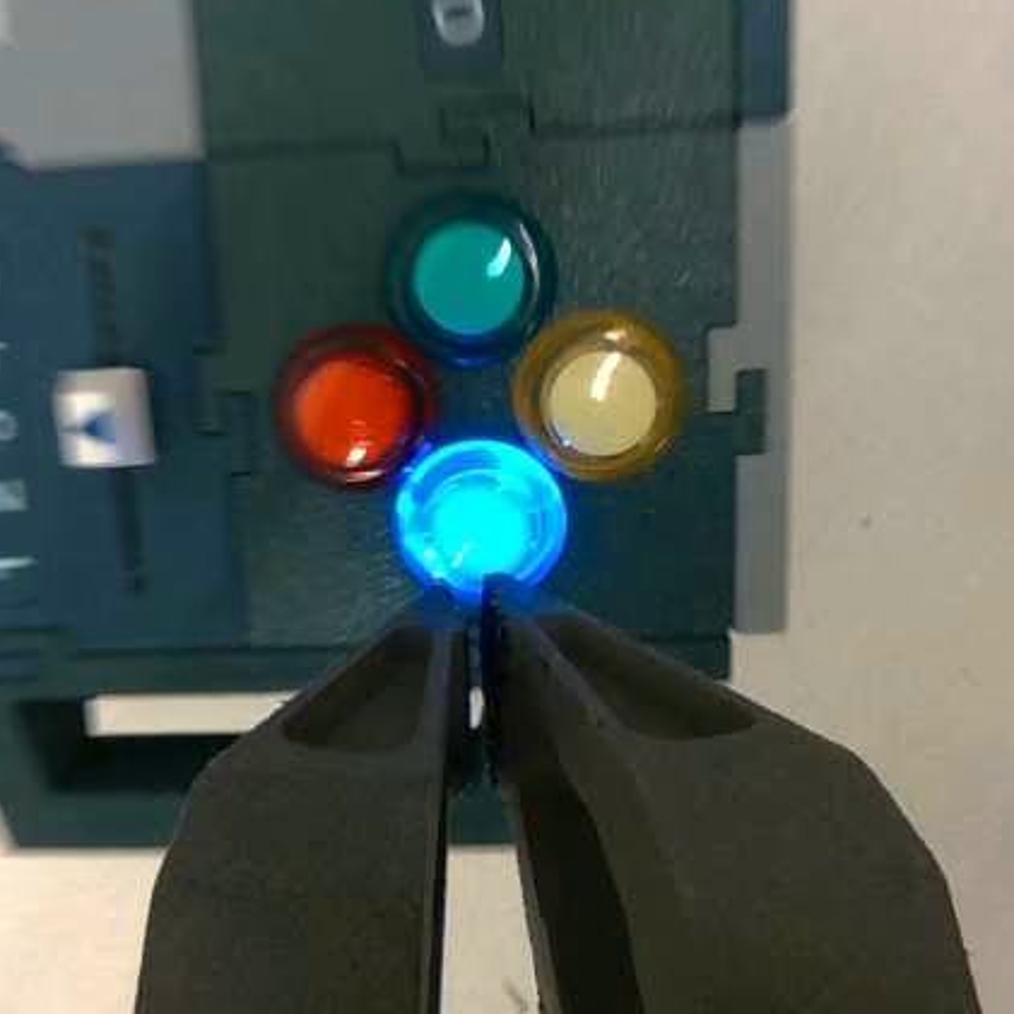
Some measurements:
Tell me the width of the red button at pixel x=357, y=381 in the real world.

0.029 m wide.

